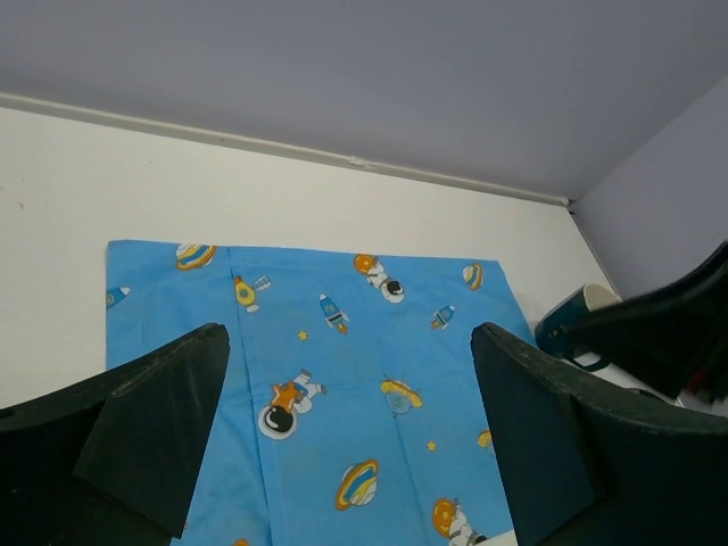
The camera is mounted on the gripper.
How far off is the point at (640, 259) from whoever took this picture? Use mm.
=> 866 mm
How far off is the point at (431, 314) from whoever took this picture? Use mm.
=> 600 mm
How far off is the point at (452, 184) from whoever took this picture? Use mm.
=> 806 mm
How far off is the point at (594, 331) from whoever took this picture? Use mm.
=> 322 mm
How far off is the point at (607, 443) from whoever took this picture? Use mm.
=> 68 mm
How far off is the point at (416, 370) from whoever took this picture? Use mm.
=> 538 mm
